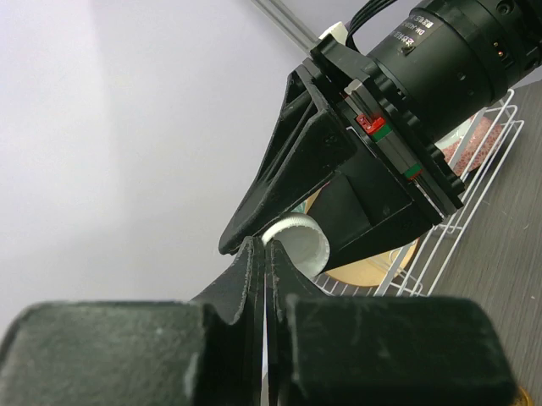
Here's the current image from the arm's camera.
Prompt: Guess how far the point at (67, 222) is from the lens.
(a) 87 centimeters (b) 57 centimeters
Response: b

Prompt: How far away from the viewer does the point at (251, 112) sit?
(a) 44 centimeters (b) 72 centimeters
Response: b

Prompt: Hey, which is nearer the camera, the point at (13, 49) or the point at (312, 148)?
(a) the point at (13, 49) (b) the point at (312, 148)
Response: b

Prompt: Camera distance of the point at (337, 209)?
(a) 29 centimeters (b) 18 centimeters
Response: b

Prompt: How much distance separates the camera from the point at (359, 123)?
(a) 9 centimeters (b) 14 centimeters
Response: b

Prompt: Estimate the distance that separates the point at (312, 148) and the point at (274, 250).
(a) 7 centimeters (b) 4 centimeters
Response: b

